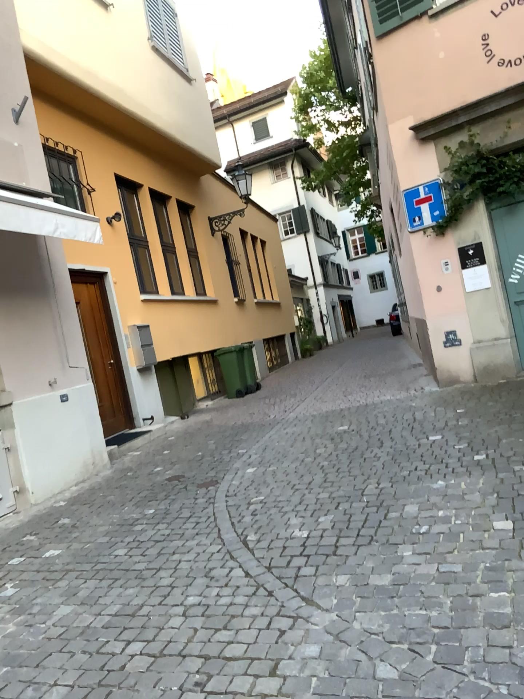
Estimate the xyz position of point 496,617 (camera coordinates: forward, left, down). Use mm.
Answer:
(2350, -954, 1112)

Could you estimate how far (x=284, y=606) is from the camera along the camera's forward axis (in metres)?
2.76

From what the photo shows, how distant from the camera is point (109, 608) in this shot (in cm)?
302

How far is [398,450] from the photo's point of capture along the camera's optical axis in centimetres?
493

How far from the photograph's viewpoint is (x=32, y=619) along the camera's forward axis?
303 cm

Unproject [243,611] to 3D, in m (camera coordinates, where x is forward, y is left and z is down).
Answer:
(2.77, 0.08, 1.28)

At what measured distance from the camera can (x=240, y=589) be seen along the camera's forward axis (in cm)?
301

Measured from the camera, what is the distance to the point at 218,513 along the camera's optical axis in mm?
4281

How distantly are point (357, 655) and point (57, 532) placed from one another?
9.46ft

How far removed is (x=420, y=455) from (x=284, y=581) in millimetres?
2030

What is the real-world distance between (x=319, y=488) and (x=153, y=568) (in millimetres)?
1433

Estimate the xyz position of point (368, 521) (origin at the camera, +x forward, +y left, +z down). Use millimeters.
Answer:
(3559, -659, 1099)

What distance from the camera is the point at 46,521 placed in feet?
15.5

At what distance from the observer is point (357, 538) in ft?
11.0

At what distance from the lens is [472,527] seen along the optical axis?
318 cm
